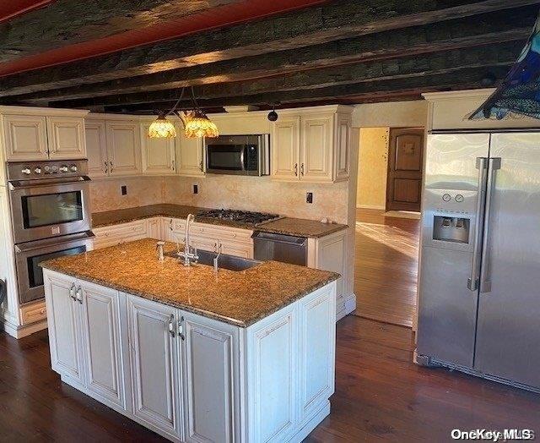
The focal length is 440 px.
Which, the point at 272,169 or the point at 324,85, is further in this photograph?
the point at 272,169

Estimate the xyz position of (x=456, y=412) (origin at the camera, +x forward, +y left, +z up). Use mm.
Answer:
(3088, -1298, -1322)

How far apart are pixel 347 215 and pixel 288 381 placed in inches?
96.9

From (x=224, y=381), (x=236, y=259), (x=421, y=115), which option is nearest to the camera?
(x=224, y=381)

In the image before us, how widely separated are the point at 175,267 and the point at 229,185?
9.06 ft

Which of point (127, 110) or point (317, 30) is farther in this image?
point (127, 110)

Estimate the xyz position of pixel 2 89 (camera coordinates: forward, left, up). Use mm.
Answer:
(3359, 2024, 998)

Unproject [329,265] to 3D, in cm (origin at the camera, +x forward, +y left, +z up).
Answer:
(442, -59, -44)

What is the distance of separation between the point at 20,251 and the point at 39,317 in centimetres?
71

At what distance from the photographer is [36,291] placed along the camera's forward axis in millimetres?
4309

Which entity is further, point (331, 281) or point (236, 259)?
point (236, 259)

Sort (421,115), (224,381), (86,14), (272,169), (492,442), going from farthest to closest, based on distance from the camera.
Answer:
(272,169) → (421,115) → (492,442) → (224,381) → (86,14)

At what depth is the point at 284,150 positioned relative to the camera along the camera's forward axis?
4.74 metres

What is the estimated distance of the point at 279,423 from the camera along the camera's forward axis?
2.55 meters

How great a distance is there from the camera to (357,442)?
2.75 m

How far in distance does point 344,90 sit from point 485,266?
174 cm

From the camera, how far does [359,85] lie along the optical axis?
3518 mm

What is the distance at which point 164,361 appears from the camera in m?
2.62

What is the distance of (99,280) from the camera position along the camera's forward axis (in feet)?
9.29

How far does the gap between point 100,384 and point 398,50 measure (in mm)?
2796

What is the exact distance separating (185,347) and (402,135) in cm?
913

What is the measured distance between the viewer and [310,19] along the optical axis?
1.73 meters

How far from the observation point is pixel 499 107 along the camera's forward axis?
1.11m
